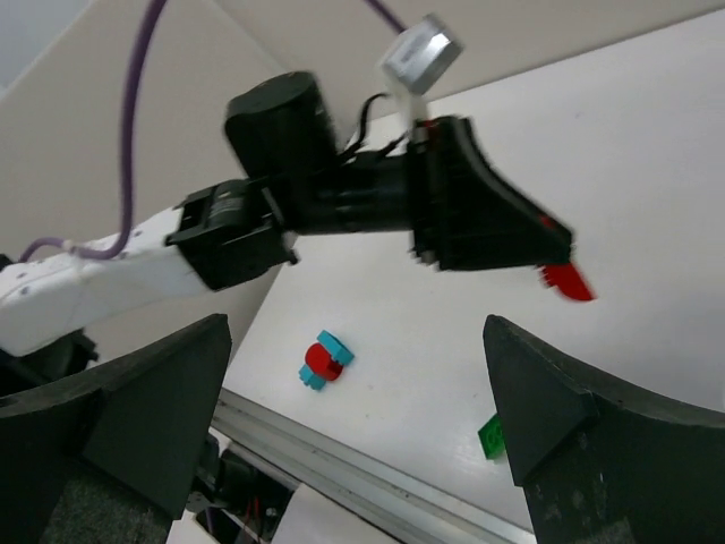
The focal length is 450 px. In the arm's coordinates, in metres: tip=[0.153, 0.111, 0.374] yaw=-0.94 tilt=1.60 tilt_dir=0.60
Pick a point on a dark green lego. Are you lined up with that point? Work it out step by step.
Dark green lego: pixel (492, 436)
Going straight down, the gripper lands at: (646, 527)
Gap right in the image ≈ -0.114 m
Gap up in the image ≈ 0.100 m
Image right, in the arm's axes = (cos(yaw), sin(yaw)) = (cos(-0.94), sin(-0.94)) = (0.590, -0.808)
Image up, in the arm's axes = (-sin(yaw), cos(yaw)) = (0.808, 0.590)
Move = gap right × image right + gap up × image up = -0.114 × (0.590, -0.808) + 0.100 × (0.808, 0.590) = (0.014, 0.151) m
Goal = tip + move = (0.153, 0.111) + (0.014, 0.151) = (0.167, 0.262) m
Distance to move = √(0.014² + 0.151²) = 0.152 m
Lined up (within 0.02 m)? 0.152 ≥ 0.02, so no
